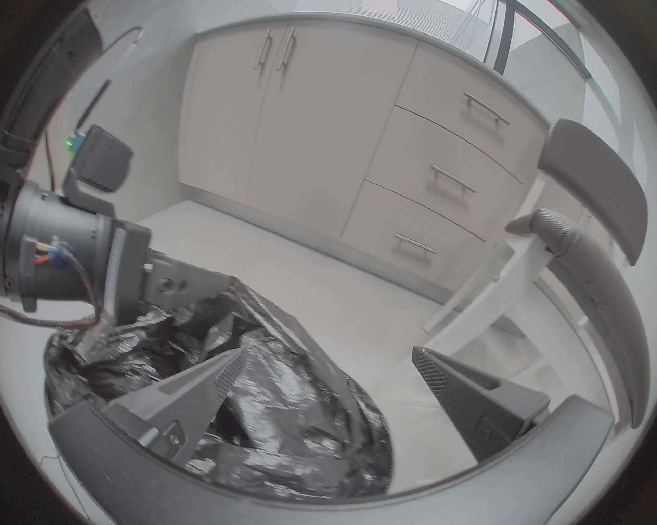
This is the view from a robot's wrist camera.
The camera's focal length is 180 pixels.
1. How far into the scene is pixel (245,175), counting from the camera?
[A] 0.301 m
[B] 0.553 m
B
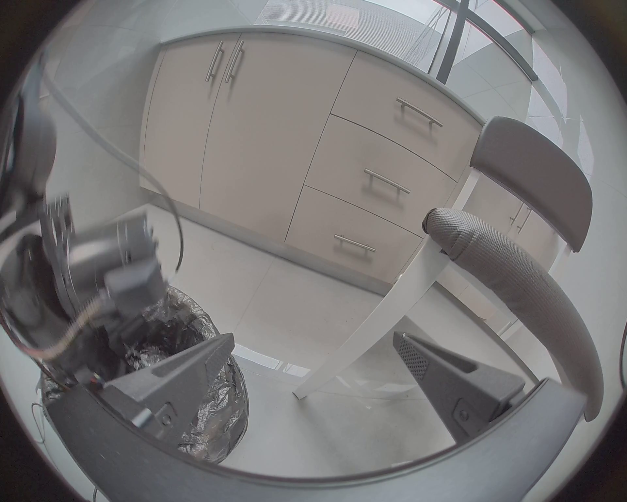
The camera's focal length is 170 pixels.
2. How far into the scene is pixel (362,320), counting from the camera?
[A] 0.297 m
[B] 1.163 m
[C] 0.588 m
C
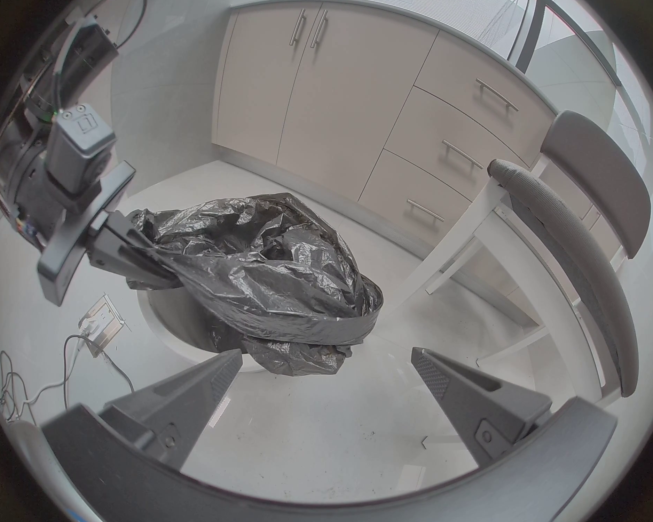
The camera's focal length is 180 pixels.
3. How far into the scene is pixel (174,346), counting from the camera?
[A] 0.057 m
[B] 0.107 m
B
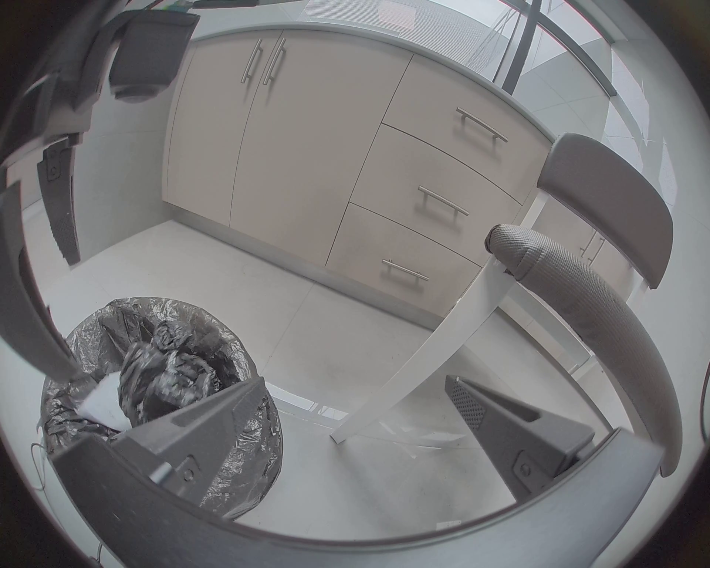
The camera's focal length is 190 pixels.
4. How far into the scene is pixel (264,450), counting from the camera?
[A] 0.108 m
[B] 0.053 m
A
